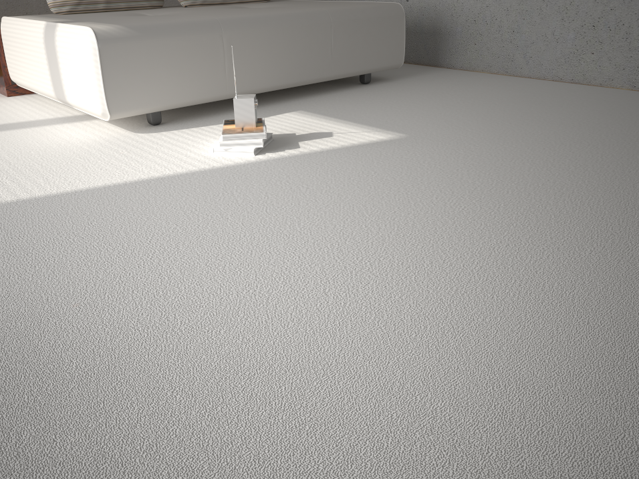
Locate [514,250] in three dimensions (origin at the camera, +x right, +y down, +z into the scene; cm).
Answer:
(53, 3, 162)

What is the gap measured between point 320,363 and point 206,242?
2.18ft

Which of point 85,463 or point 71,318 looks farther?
point 71,318

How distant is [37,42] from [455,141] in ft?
7.69

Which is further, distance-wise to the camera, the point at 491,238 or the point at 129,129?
the point at 129,129

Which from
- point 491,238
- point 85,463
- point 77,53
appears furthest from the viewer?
point 77,53

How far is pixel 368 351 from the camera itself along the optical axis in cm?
123

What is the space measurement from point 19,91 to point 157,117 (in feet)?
5.05

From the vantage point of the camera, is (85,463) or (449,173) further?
(449,173)

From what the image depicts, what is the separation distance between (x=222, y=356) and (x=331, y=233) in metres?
0.63

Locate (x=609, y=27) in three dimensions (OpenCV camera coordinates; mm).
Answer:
(1772, -1296, 3511)

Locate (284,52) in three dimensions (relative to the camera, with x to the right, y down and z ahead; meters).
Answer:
(-0.20, -1.07, 3.32)

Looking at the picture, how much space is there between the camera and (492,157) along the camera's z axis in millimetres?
2375

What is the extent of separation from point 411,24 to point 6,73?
9.82 ft

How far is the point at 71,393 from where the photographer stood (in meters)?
1.13

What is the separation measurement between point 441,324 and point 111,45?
2131 millimetres

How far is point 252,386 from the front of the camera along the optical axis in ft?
3.73

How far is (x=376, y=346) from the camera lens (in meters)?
1.24

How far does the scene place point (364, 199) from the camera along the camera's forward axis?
200 centimetres

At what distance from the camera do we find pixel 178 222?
1863mm

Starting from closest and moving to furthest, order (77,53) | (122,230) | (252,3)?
(122,230) < (77,53) < (252,3)

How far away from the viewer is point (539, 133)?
2694 millimetres

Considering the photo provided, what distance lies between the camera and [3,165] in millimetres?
2471
